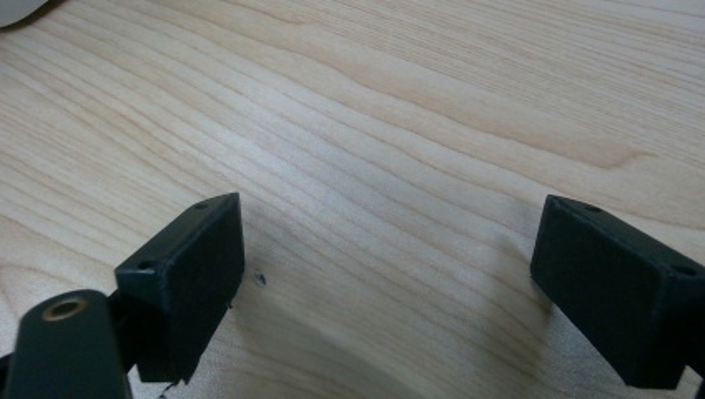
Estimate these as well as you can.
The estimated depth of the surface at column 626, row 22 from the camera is 15 cm.
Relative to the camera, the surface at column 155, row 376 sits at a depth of 6 cm.
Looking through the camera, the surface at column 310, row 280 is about 10 cm away.
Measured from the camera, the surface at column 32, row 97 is 13 cm away.
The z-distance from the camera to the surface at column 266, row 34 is 15 cm.
